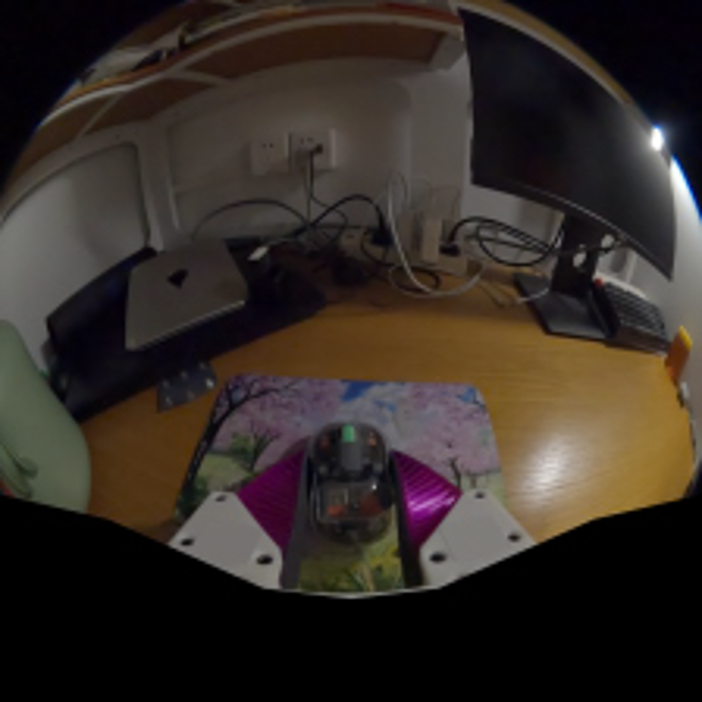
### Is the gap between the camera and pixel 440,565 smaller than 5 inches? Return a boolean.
true

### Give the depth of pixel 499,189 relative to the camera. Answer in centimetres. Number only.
24.6

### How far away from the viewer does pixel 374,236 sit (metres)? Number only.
0.473

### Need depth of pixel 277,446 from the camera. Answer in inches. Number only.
8.5

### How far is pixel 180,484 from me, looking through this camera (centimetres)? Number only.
17.9

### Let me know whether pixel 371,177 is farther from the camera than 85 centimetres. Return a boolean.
false

